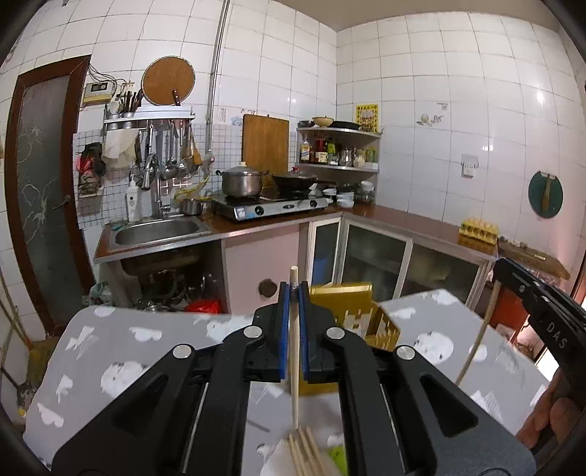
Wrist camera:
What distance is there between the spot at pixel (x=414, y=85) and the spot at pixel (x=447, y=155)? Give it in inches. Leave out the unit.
27.0
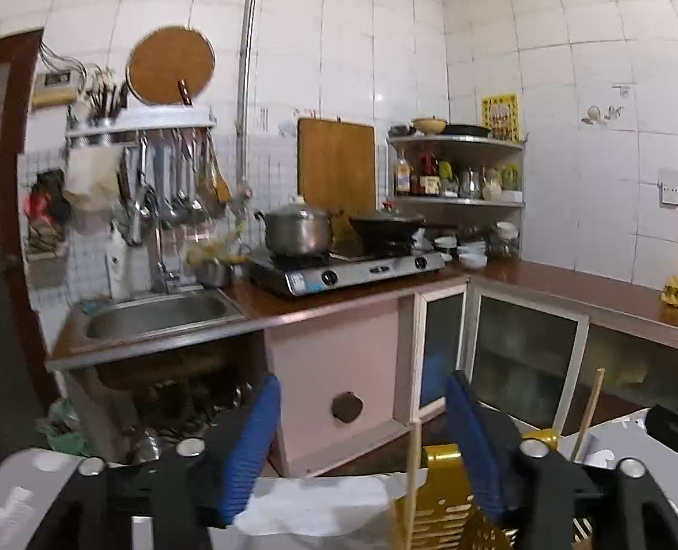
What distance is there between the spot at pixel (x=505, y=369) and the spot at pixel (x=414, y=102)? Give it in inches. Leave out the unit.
60.5
